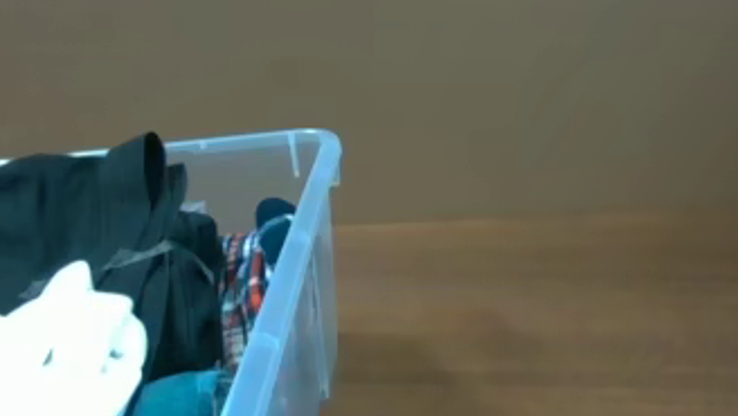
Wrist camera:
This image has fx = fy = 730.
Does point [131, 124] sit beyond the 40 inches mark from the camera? No
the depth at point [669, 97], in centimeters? 56.2 centimeters
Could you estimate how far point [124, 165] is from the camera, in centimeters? 42.5 centimeters
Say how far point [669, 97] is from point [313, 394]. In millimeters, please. 368 millimeters
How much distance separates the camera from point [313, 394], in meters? 0.372 meters
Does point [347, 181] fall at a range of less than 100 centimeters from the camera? Yes
